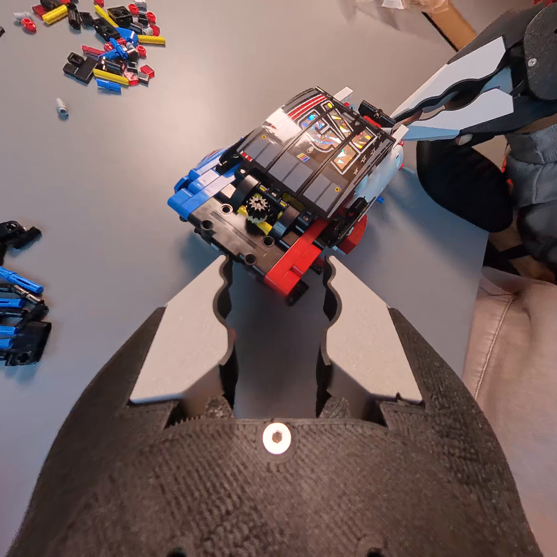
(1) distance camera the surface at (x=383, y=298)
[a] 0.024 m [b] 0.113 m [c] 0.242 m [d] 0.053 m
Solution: c
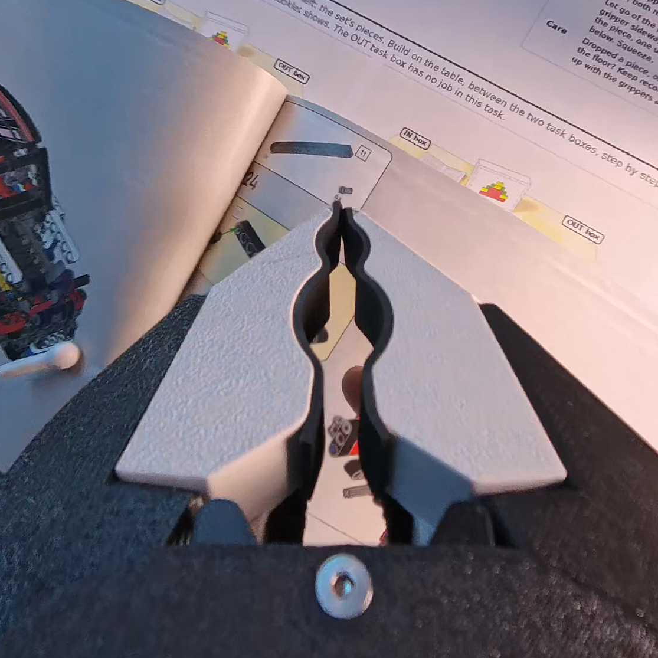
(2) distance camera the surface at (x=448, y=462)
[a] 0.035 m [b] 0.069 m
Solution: b
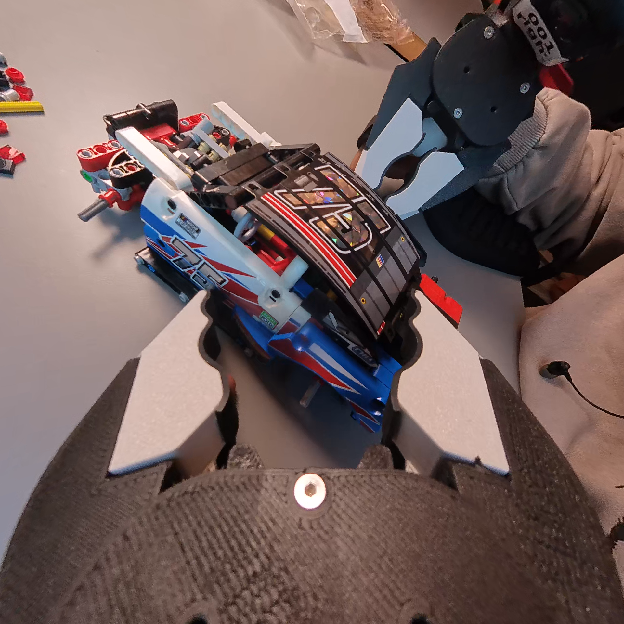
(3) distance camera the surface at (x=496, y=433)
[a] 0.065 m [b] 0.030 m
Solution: a
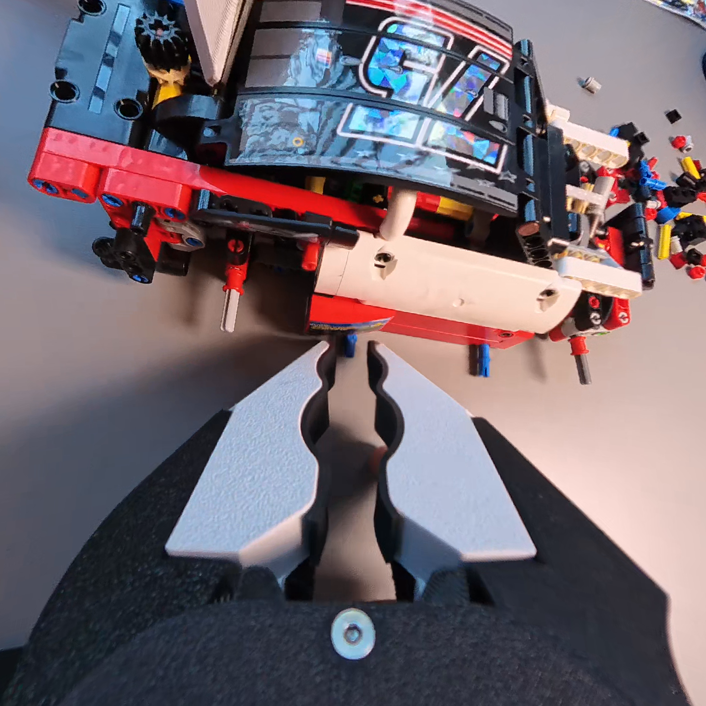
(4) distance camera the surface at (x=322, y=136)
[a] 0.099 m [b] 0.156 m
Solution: a
